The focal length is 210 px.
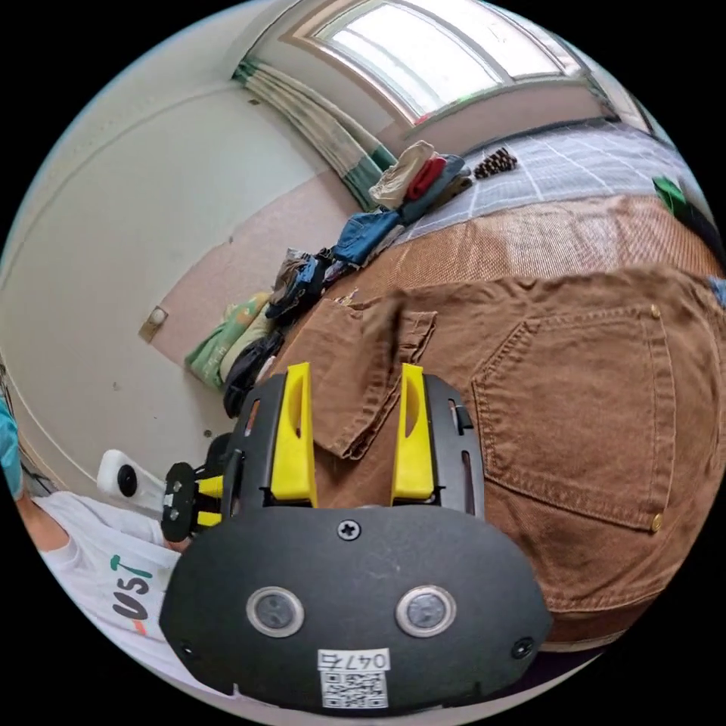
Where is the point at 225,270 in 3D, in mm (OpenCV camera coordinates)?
(-1132, -789, 1395)

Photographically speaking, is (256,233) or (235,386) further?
(256,233)

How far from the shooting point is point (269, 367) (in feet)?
2.94

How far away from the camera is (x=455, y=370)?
0.899 ft

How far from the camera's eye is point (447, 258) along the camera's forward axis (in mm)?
499

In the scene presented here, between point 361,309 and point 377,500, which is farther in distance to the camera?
point 361,309

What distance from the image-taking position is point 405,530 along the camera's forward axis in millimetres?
44

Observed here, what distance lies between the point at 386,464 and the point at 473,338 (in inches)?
8.57

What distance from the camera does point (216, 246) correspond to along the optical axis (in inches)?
51.97

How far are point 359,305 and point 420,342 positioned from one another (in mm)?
302

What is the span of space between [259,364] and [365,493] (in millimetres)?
838

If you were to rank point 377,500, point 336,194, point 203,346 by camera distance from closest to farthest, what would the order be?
point 377,500 → point 203,346 → point 336,194

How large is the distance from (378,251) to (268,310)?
669mm

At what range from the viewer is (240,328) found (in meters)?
1.20

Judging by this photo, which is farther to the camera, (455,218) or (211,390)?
(211,390)

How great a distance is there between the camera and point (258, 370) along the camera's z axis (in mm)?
905

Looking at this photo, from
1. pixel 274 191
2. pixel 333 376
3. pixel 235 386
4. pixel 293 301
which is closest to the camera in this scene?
pixel 333 376

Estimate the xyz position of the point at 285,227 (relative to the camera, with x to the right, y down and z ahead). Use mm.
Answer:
(-757, -1327, 1669)

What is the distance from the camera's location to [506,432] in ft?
0.60

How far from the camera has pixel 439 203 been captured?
2.602ft

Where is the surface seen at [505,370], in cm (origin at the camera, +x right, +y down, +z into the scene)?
(17.0, 0.3, 22.6)

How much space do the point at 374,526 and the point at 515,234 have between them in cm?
58.5

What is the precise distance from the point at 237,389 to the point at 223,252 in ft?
4.30
